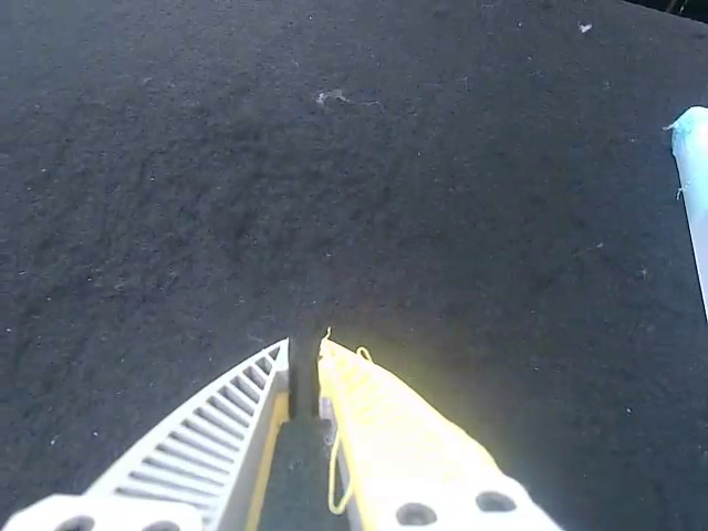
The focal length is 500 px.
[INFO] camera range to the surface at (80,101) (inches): 11.0
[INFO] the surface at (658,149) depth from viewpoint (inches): 11.1
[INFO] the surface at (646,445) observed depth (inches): 7.6
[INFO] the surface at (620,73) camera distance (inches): 12.5
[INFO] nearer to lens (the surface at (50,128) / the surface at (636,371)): surface at (636,371)
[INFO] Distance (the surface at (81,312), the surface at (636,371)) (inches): 9.1
